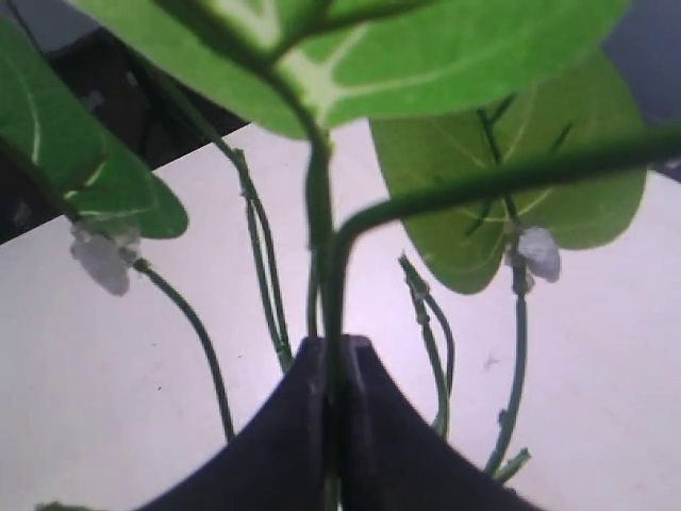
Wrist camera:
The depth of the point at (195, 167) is six hundred eighty-three millimetres.
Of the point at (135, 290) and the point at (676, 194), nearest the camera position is the point at (676, 194).
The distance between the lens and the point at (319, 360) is one hundred one millimetres.
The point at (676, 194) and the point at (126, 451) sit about four hundred eighty millimetres from each other.
